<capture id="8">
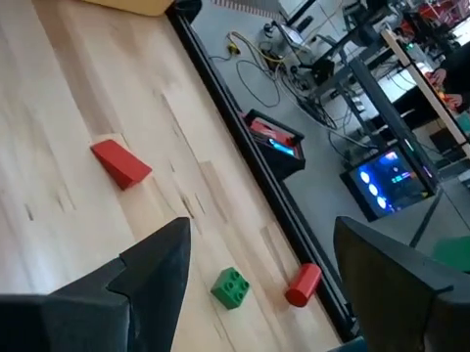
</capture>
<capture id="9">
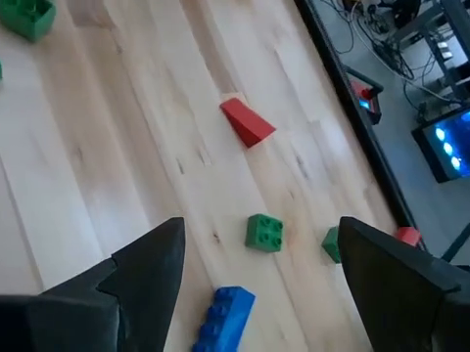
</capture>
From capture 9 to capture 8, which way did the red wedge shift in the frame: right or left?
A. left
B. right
A.
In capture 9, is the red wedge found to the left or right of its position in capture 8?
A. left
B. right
B.
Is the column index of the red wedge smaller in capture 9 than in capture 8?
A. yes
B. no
B.
